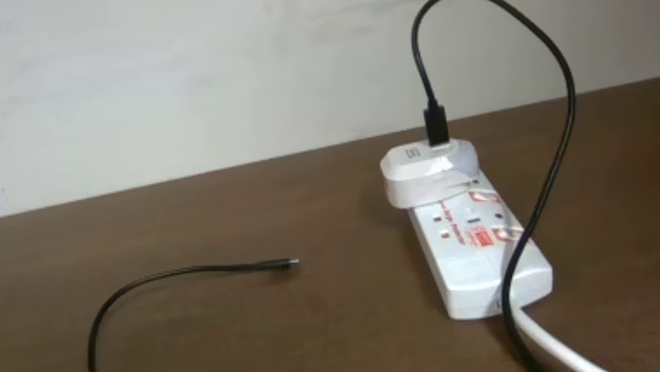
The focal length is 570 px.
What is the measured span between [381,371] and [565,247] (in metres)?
0.161

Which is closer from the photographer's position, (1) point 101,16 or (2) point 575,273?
(2) point 575,273

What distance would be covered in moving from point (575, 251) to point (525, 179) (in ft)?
0.347

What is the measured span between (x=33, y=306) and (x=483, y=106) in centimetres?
48.0

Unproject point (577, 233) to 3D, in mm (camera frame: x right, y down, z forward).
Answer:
(170, 34, 405)

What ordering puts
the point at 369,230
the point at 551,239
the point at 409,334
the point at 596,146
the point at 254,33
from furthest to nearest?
the point at 254,33, the point at 596,146, the point at 369,230, the point at 551,239, the point at 409,334

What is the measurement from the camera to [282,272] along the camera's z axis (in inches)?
16.80

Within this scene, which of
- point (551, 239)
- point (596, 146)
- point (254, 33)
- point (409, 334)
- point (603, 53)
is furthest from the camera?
point (603, 53)

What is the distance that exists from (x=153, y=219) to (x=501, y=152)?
1.105ft

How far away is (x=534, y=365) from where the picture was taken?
305 mm

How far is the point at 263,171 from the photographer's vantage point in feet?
1.964

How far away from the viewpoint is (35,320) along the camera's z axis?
42.7 cm

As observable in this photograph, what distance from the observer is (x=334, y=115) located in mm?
608

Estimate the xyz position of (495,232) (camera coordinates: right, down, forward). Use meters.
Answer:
(0.108, 0.031, 0.380)

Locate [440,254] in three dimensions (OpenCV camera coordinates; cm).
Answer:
(7.0, 4.4, 36.8)

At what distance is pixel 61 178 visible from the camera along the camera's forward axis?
24.00 inches

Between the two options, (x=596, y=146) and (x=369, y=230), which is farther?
(x=596, y=146)

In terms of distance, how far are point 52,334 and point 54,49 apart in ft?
0.977

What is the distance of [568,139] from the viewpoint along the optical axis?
1.689ft

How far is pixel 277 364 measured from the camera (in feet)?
1.117

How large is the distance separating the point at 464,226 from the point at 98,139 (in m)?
0.406

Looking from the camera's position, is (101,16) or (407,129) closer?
(101,16)

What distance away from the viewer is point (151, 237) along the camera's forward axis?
0.517 metres
